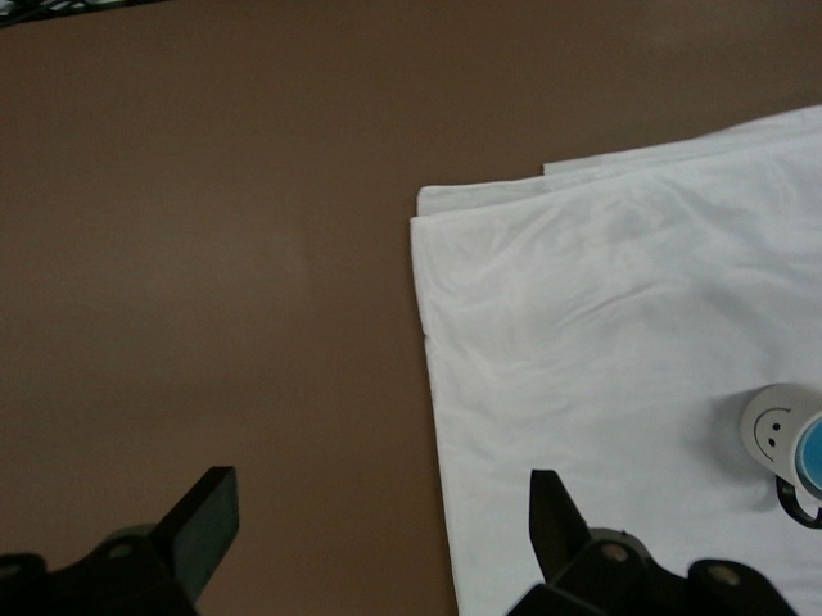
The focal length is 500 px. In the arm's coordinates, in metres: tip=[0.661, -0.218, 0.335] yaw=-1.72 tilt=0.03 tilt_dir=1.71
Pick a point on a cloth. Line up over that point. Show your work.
Cloth: at (617, 334)
Spot straight below the gripper: (414, 342)
Offset right in the picture ≈ 0.200 m
Offset up in the picture ≈ 0.007 m
Picture right, in the arm's axes = (cos(yaw), sin(yaw)) = (cos(-1.72), sin(-1.72)) = (-0.149, -0.989)
Picture up, in the arm's axes = (-sin(yaw), cos(yaw)) = (0.989, -0.149)
Move = offset right · picture right + offset up · picture up = 0.200 · (-0.149, -0.989) + 0.007 · (0.989, -0.149) = (-0.023, -0.199) m
Goal = tip + move = (0.661, -0.218) + (-0.023, -0.199) = (0.638, -0.417) m
Length of the move = √((-0.023)² + (-0.199)²) = 0.200 m
Lined up already (within 0.02 m)? 0.200 ≥ 0.02, so no
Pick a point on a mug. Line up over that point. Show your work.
Mug: at (771, 430)
Spot straight below the gripper: (414, 342)
Offset right in the picture ≈ 0.322 m
Offset up in the picture ≈ -0.076 m
Picture right, in the arm's axes = (cos(yaw), sin(yaw)) = (cos(-1.72), sin(-1.72)) = (-0.149, -0.989)
Picture up, in the arm's axes = (-sin(yaw), cos(yaw)) = (0.989, -0.149)
Move = offset right · picture right + offset up · picture up = 0.322 · (-0.149, -0.989) + (-0.076) · (0.989, -0.149) = (-0.123, -0.307) m
Goal = tip + move = (0.661, -0.218) + (-0.123, -0.307) = (0.538, -0.525) m
Length of the move = √((-0.123)² + (-0.307)²) = 0.331 m
Lined up already (within 0.02 m)? 0.331 ≥ 0.02, so no
